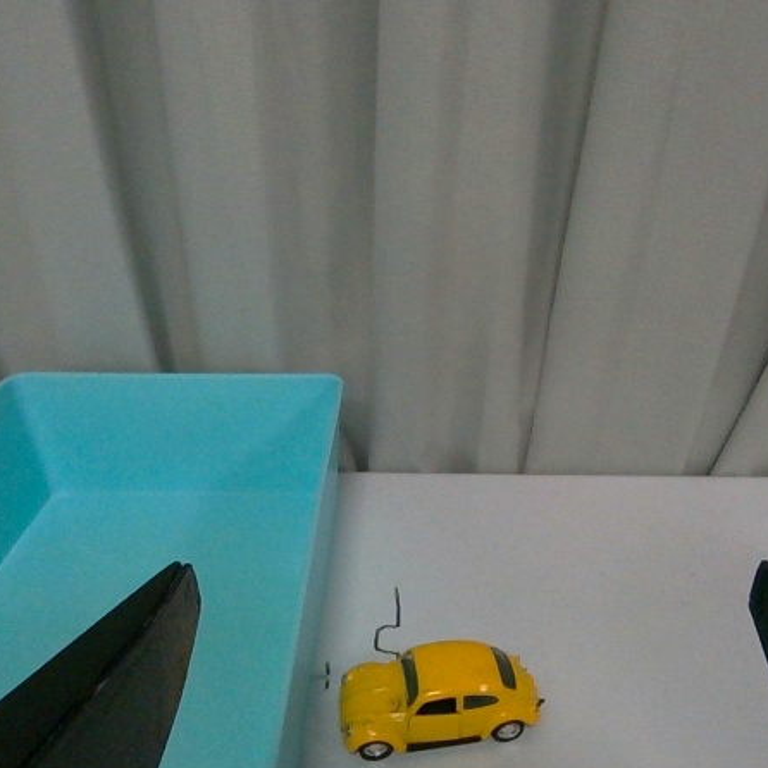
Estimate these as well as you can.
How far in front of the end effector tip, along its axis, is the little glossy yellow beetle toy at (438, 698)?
Approximately 14.9 centimeters.
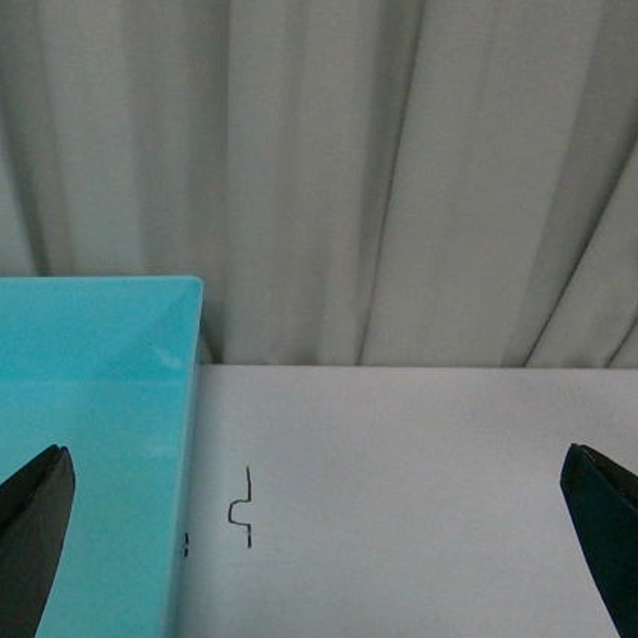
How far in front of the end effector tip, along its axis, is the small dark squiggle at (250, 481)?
Approximately 24.9 centimeters.
